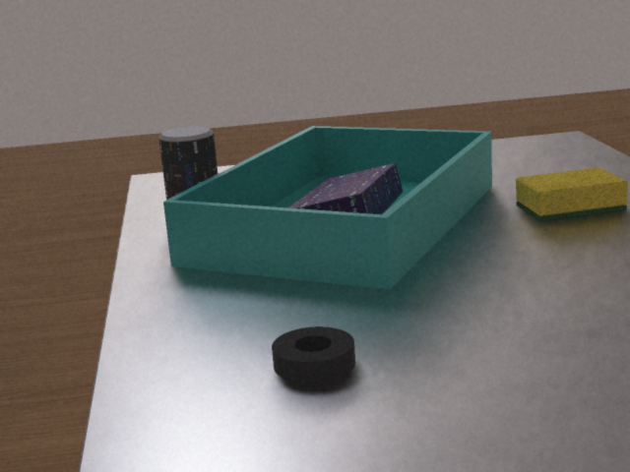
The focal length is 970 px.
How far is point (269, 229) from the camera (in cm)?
100.8
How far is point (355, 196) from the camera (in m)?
1.015
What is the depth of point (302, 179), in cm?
134.4
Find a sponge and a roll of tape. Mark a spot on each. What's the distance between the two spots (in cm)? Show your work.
Sponge: pixel (571, 194), depth ≈ 113.6 cm
Roll of tape: pixel (313, 354), depth ≈ 79.4 cm
Difference in the image plane ≈ 33.5 cm
Depth difference = 113.6 - 79.4 = 34.2 cm
Total distance = sqrt(difference in the image plane^2 + depth difference^2) = sqrt(33.5^2 + 34.2^2) = 47.9 cm
